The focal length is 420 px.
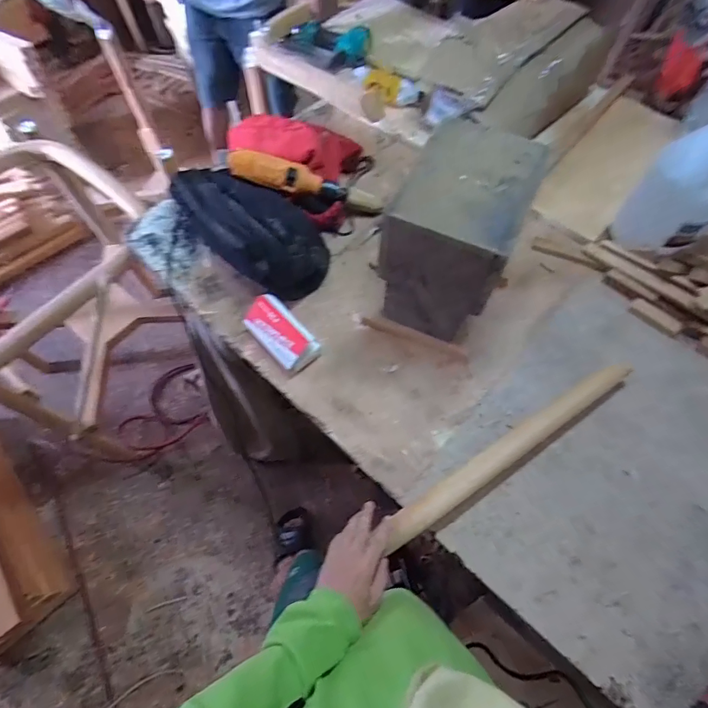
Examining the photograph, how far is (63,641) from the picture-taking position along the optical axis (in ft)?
3.86

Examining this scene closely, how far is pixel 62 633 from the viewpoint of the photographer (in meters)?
1.18

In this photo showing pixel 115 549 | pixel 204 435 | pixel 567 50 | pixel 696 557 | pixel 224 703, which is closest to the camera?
pixel 224 703

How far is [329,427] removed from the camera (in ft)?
2.29

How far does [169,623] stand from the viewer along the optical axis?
1.21 m

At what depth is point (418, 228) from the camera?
54.1 centimetres

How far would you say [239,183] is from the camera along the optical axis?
0.82 metres

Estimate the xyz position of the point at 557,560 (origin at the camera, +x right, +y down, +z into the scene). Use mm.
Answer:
(294, 300, 614)

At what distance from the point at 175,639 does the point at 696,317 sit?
1.48 m

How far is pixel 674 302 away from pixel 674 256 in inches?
3.73

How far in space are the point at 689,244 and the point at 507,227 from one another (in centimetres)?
41.6

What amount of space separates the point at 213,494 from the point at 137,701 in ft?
1.80

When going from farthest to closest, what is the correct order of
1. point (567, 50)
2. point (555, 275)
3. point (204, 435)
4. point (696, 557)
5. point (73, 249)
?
point (73, 249), point (204, 435), point (567, 50), point (555, 275), point (696, 557)

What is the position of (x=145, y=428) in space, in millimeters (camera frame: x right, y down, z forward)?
(-701, 251, 1426)

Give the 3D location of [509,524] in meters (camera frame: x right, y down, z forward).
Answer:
(0.234, 0.256, 0.638)

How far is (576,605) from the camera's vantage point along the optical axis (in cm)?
58.8

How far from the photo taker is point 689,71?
93.5 cm

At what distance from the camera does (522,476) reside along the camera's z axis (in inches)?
26.04

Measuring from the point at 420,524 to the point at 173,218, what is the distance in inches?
30.28

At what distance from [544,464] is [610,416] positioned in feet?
0.52

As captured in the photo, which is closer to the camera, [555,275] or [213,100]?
[555,275]

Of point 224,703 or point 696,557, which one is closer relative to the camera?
point 224,703

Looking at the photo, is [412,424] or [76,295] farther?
[76,295]
